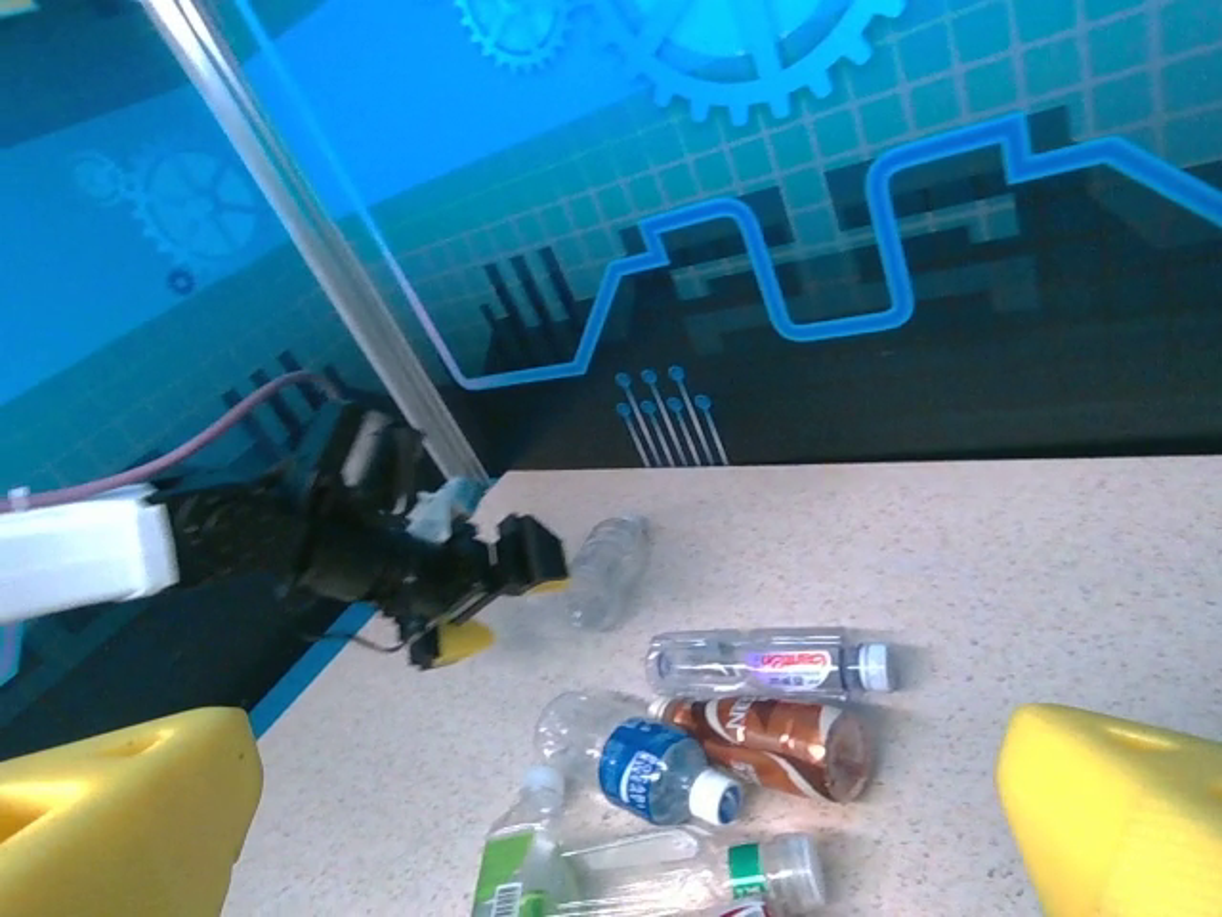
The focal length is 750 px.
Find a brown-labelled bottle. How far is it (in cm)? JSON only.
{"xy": [799, 749], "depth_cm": 45.4}
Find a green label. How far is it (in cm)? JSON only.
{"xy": [749, 879], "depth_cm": 41.4}
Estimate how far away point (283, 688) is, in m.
0.87
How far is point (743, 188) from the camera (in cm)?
65.8
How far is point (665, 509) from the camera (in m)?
0.84
